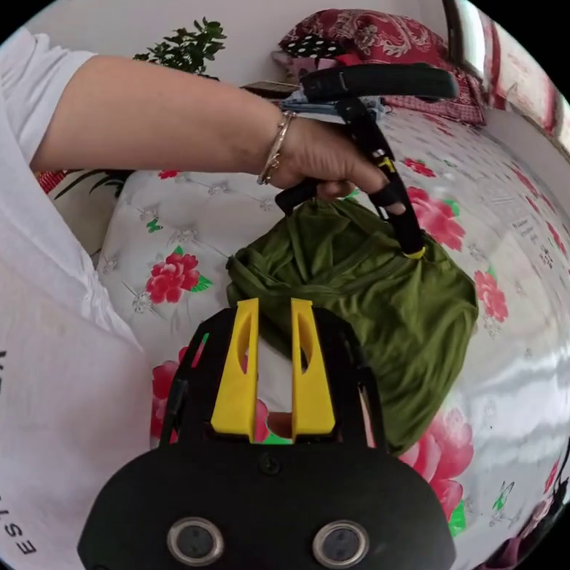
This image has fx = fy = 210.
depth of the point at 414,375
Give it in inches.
about 8.3 in
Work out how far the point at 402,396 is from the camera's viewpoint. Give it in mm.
about 198 mm
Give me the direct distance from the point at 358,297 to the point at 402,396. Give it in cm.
about 13.8 cm
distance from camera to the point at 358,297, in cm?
about 27.1 cm
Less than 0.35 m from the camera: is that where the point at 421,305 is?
yes
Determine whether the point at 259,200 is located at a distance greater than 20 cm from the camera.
yes
